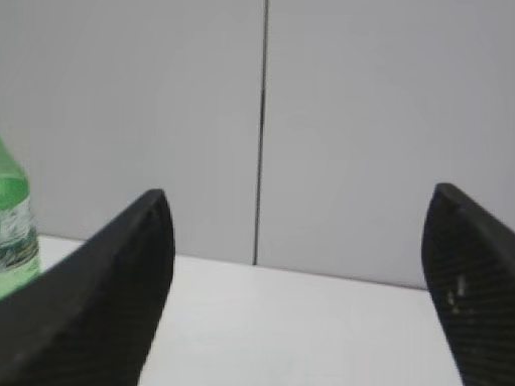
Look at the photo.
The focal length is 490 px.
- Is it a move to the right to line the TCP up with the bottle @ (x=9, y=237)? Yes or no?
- no
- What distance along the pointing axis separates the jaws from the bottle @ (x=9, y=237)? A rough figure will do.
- Something like 9 inches.
